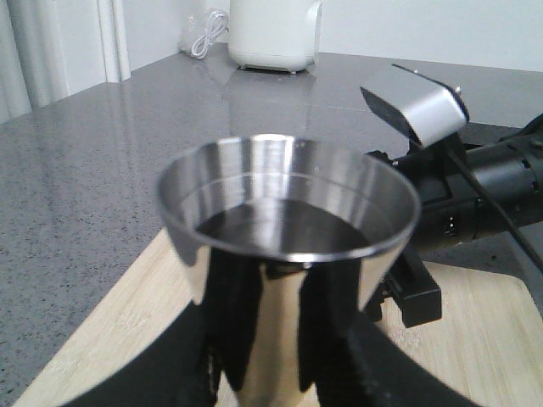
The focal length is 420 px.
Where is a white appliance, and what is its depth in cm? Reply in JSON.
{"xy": [276, 35], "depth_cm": 91.6}
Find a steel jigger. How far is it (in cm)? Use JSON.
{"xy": [288, 255], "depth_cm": 5.7}
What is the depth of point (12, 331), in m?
0.259
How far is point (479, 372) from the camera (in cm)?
23.1
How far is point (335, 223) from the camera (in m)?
0.101
